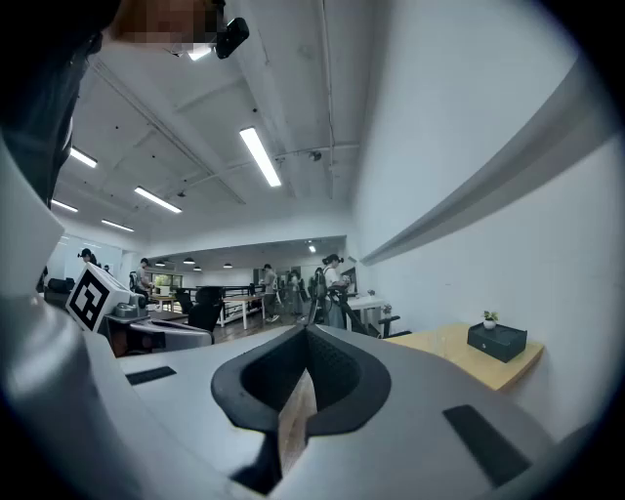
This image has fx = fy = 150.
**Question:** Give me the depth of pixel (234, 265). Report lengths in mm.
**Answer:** 4755 mm.

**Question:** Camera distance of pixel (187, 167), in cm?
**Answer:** 221.3 cm.

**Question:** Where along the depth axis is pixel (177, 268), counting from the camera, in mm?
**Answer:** 4700 mm.

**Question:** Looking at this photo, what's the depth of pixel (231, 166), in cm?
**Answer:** 242.4 cm.

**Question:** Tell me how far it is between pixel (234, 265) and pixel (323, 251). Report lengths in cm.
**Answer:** 306.9 cm.

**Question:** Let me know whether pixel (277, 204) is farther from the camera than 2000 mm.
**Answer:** Yes.

